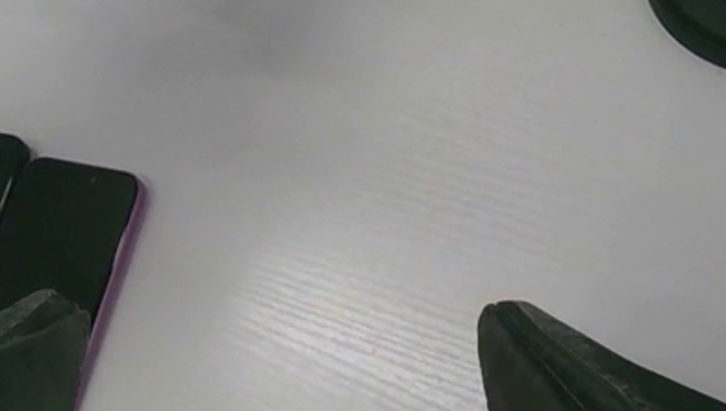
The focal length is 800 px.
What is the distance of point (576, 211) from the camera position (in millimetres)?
354

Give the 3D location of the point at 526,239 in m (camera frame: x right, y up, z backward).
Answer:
(0.070, -0.015, -0.353)

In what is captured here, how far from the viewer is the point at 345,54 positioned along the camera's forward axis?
1.314ft

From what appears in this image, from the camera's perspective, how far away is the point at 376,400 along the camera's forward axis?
338 millimetres

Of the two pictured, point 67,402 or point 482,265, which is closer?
point 67,402

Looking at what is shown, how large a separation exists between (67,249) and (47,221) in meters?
0.020

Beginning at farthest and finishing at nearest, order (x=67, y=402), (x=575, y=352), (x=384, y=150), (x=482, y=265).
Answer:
(x=384, y=150) → (x=482, y=265) → (x=67, y=402) → (x=575, y=352)

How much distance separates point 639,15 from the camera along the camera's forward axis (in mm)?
383

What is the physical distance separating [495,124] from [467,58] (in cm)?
3.8

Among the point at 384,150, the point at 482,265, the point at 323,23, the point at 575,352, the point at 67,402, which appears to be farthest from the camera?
the point at 323,23

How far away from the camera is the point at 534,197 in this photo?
1.179 feet

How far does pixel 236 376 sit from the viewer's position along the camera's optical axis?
350 millimetres

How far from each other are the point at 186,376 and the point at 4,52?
0.221 meters

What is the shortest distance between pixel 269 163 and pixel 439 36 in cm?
10.4

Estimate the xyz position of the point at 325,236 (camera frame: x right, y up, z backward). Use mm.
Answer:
(-18, -14, -368)

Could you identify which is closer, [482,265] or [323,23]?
[482,265]

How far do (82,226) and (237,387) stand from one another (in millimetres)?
112

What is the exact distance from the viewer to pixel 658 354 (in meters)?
0.329

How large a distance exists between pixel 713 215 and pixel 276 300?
0.189m

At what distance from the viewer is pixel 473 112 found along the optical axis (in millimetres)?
379

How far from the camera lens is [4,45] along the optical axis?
1.437 feet

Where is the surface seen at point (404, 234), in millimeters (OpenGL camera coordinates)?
(18, -13, -362)

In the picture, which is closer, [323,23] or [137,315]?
[137,315]
